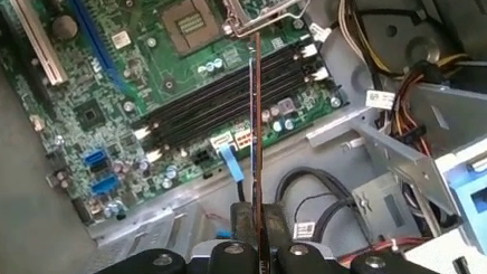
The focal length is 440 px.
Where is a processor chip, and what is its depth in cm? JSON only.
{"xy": [189, 20], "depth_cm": 36.5}
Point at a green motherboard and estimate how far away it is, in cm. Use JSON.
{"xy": [127, 15], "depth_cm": 36.6}
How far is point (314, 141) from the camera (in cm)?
37.7
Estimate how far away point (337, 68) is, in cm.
37.8
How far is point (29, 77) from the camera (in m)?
0.365
